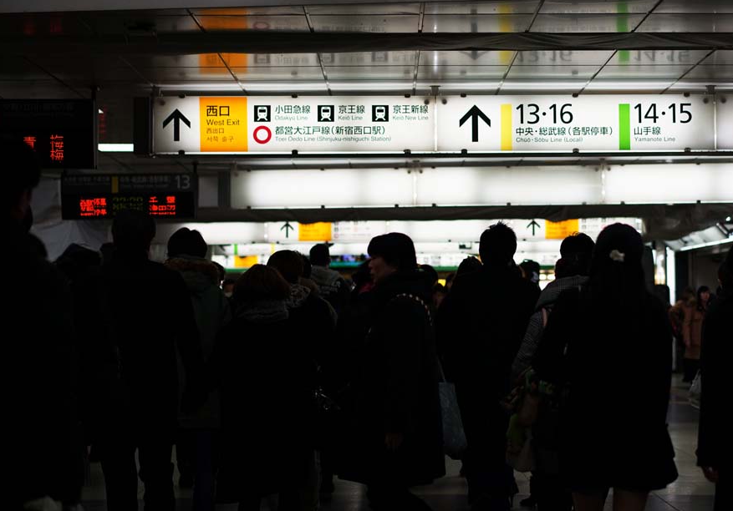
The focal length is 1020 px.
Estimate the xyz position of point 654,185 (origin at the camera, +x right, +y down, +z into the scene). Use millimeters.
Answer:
(3745, -909, 13256)

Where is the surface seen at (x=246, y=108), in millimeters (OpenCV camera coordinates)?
(-1150, -1410, 9799)

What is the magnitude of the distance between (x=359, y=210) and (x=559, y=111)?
302 inches

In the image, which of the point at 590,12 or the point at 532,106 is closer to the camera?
the point at 590,12

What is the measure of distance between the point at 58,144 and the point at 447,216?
8.64m

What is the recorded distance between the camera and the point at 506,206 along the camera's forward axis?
1450cm

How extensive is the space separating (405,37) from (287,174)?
5.77 meters

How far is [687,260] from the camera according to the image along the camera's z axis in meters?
25.5

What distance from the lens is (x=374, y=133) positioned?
9744 mm

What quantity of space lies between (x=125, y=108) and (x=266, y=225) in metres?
10.8

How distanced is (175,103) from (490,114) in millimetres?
3030

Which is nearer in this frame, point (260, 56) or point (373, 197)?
point (260, 56)

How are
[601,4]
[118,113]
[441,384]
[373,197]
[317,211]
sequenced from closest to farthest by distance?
[441,384] → [601,4] → [118,113] → [373,197] → [317,211]

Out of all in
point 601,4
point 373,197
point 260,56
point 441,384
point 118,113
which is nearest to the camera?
point 441,384

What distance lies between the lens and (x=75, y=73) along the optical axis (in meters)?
9.47

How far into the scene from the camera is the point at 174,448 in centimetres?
1080

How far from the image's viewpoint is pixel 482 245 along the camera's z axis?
21.3ft

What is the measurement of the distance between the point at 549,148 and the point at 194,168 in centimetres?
527

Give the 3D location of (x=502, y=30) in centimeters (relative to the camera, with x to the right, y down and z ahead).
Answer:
(105, -174, 790)

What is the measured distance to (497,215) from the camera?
1801 centimetres

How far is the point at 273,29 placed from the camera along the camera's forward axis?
790 cm

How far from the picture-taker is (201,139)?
981 centimetres

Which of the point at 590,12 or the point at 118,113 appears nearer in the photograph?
the point at 590,12
